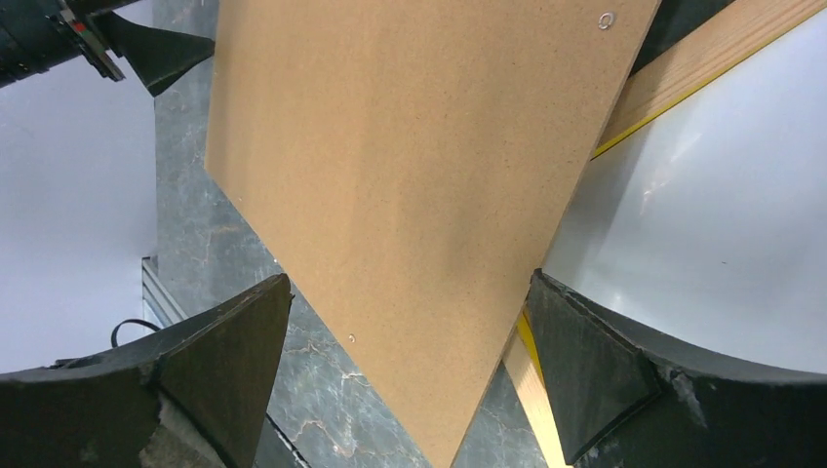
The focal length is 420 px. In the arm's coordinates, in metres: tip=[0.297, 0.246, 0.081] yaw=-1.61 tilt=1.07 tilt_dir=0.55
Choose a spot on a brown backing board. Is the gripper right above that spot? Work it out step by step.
Brown backing board: at (409, 114)
Going straight down, the gripper lands at: (475, 270)
Error right in the picture: about -0.043 m
Error up in the picture: about 0.071 m
Picture right, in the arm's axes = (cos(yaw), sin(yaw)) = (cos(-1.61), sin(-1.61)) = (-0.039, -0.999)
Picture up, in the arm's axes = (-sin(yaw), cos(yaw)) = (0.999, -0.039)
Move = error right * picture right + error up * picture up = -0.043 * (-0.039, -0.999) + 0.071 * (0.999, -0.039) = (0.073, 0.040) m
Target = tip + move = (0.297, 0.246) + (0.073, 0.040) = (0.370, 0.286) m
Length of the move = sqrt(0.073^2 + 0.040^2) = 0.083 m
Lined up (within 0.02 m)? 0.083 >= 0.02, so no
